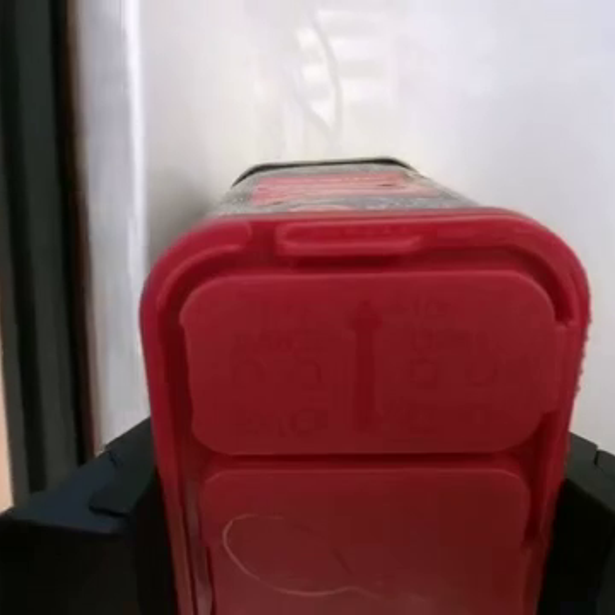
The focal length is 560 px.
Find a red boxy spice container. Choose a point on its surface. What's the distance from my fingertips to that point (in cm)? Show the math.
Where the fingertips would meet: pixel (329, 410), depth ≈ 11.0 cm
Red boxy spice container: pixel (363, 410), depth ≈ 5.7 cm
Ahead = object depth - fingertip depth = 5.7 - 11.0 = -5.3 cm
Right of the fingertips ≈ -0.1 cm
Down from the fingertips ≈ -0.9 cm
Distance = √(ahead² + right² + down²) = √((-5.3)² + (-0.1)² + (-0.9)²) = 5.4 cm
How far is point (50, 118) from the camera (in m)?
0.168
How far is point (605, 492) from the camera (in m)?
0.062
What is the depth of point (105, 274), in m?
0.178
